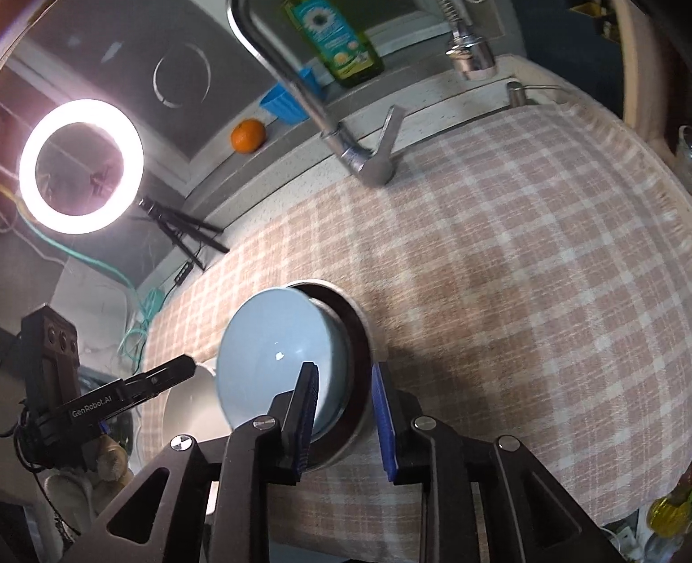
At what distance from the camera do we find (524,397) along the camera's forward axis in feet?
0.51

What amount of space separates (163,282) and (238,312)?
0.66 metres

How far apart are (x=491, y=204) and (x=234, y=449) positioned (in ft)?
0.89

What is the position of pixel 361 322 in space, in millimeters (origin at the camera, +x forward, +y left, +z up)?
(175, -10, -26)

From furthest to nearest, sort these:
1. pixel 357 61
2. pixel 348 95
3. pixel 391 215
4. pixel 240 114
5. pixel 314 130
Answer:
pixel 240 114 → pixel 314 130 → pixel 348 95 → pixel 357 61 → pixel 391 215

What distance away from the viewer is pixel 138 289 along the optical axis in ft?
2.31

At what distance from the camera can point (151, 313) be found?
596 mm

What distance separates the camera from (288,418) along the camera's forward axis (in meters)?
0.08

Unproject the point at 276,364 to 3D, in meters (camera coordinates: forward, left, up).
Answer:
(0.180, 0.048, -0.057)

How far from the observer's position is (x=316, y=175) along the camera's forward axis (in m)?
0.47

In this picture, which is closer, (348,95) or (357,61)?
(357,61)

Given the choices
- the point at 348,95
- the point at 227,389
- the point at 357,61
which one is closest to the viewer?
the point at 227,389

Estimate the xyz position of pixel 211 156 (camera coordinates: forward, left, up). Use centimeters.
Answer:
(55.3, 31.6, 30.0)

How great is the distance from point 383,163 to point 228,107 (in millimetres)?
429

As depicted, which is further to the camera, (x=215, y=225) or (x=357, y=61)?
(x=215, y=225)

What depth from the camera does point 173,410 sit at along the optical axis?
0.29 m

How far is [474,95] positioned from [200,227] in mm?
590

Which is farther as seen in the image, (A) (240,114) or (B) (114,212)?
(A) (240,114)

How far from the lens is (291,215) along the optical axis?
1.279ft

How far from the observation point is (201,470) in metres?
0.06

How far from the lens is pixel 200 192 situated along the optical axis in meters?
0.56

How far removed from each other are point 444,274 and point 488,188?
10.6 centimetres

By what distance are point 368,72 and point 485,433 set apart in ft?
1.67
